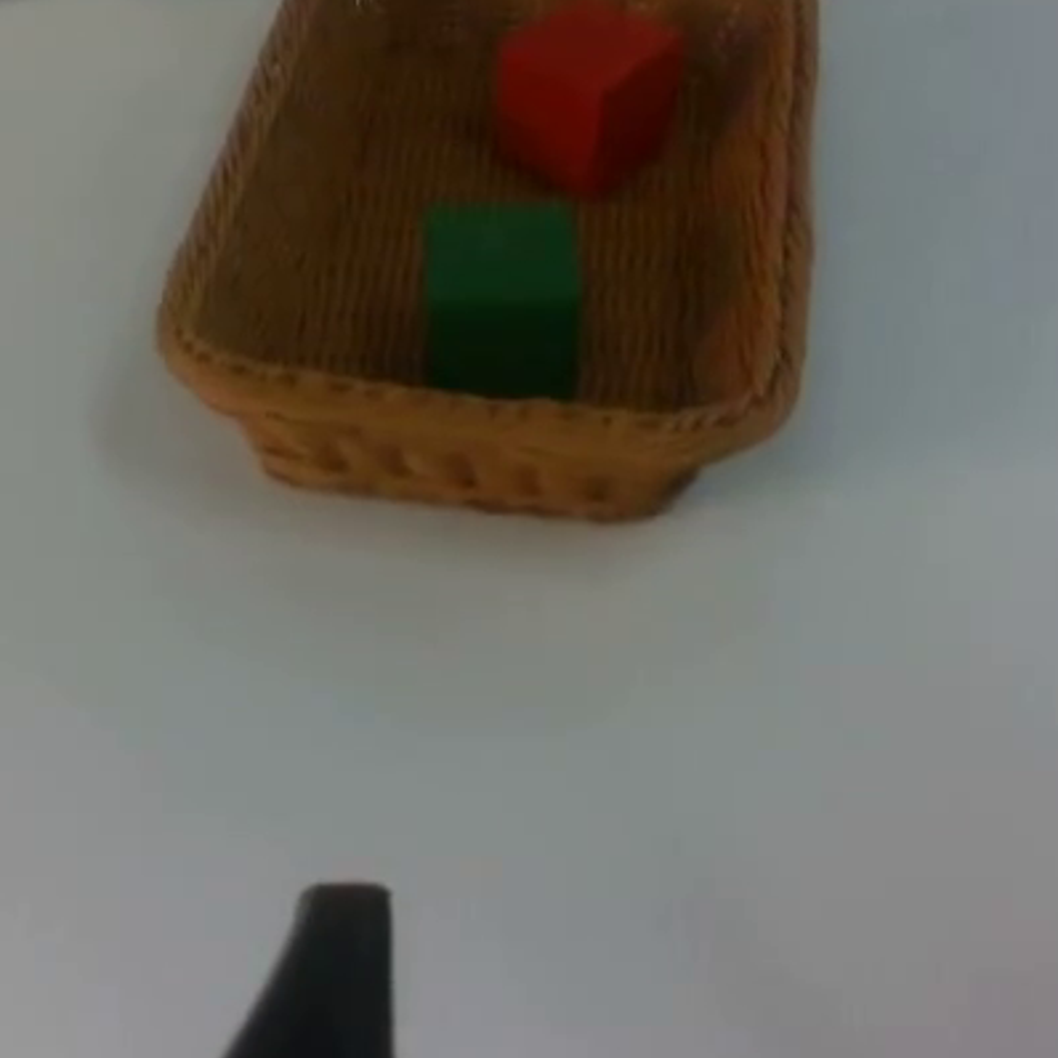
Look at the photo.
> If you faced the camera, which of your ears, right or left, would be nearer to the wicker basket at (365, 118)?
Right
> If objects were handed over in order from the top of the image to the bottom, which of the red cube at (588, 75) or the green cube at (501, 261) would be handed over last?
The green cube
